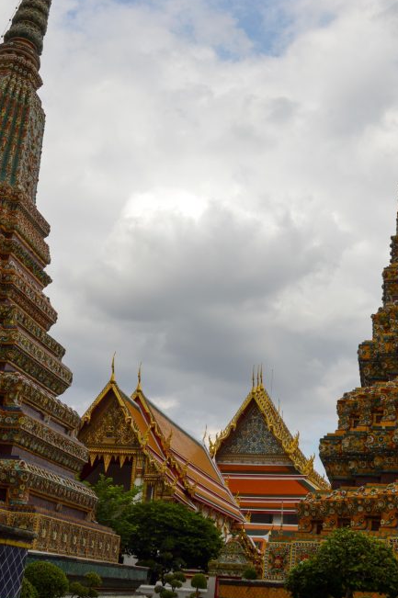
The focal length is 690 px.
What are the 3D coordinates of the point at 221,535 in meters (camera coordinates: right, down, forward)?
(0.84, 8.63, 26.20)

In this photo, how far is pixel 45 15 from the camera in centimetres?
1966

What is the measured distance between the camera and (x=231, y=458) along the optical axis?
3442 centimetres

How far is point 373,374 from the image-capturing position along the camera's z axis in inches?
509

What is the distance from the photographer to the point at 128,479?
87.2ft

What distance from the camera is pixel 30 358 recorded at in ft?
48.4

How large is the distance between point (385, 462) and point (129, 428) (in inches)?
642

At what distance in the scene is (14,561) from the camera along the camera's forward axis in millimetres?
3955

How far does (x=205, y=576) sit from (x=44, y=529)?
866 cm

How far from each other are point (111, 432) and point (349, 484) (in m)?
15.6

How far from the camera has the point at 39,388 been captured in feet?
49.4

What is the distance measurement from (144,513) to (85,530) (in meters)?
8.32

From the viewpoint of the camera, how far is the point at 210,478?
31066mm

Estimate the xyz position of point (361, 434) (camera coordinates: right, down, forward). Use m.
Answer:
(2.67, 2.22, 11.37)

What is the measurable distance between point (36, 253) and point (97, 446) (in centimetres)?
1153

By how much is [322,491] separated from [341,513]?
1.04 m

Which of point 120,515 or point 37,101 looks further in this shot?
point 120,515

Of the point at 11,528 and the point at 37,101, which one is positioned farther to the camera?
the point at 37,101

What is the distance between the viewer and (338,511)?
33.6ft

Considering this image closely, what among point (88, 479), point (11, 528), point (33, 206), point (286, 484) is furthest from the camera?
point (286, 484)

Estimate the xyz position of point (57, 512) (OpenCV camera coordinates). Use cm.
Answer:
(-281, 423, 1442)

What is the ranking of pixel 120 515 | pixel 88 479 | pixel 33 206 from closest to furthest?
1. pixel 33 206
2. pixel 120 515
3. pixel 88 479

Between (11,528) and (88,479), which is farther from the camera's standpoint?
(88,479)
